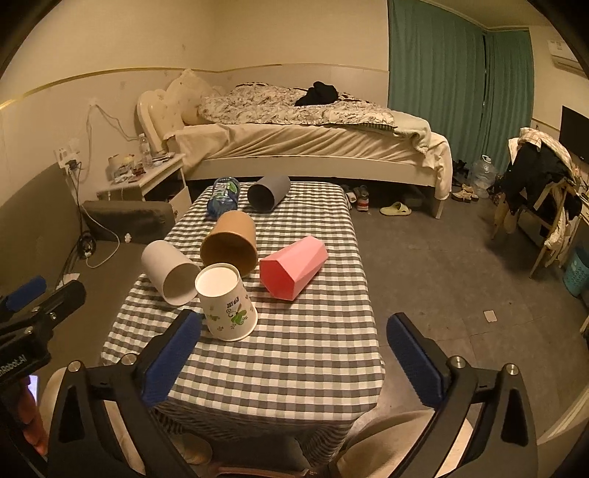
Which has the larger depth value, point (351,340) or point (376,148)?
point (376,148)

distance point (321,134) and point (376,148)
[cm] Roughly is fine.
35

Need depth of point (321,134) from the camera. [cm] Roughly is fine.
122

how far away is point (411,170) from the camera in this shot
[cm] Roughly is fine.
126

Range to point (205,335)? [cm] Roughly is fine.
27

